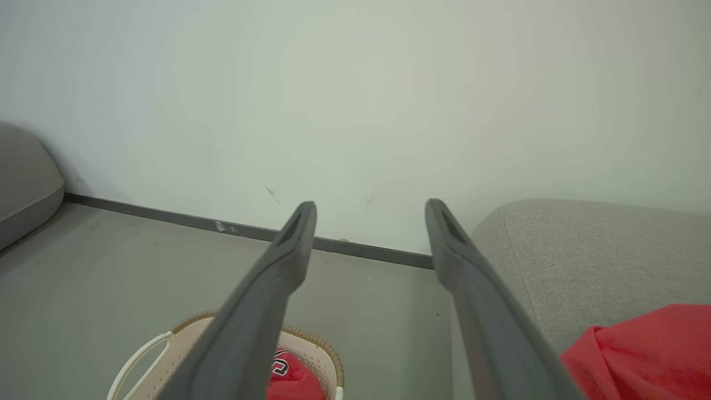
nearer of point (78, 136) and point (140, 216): point (78, 136)
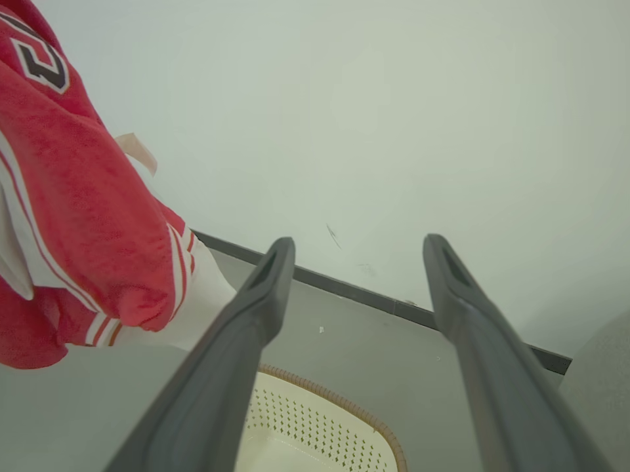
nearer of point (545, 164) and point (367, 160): point (545, 164)
